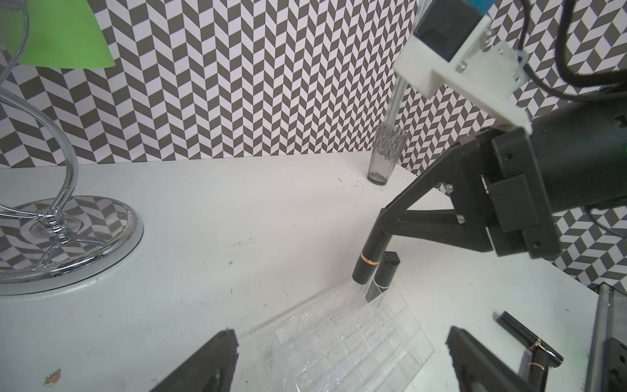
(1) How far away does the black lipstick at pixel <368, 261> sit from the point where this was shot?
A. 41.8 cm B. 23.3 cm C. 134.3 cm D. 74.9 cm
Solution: B
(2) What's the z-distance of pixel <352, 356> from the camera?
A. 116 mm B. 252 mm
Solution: B
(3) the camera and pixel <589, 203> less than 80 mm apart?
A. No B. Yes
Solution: A
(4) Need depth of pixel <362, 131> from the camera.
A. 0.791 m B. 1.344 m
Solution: A
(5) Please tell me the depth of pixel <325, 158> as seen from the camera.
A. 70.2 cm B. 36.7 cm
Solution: A
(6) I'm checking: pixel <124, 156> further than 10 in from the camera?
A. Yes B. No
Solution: A
